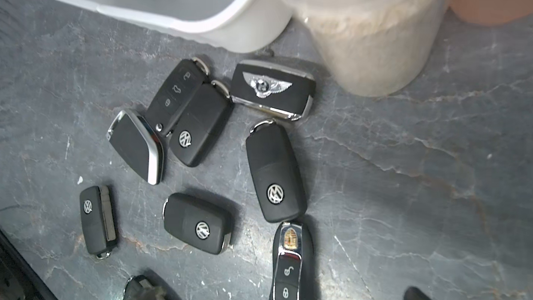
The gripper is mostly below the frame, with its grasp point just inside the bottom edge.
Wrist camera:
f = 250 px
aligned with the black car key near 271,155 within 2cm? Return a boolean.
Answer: true
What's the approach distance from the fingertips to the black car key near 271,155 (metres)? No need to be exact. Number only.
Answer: 0.10
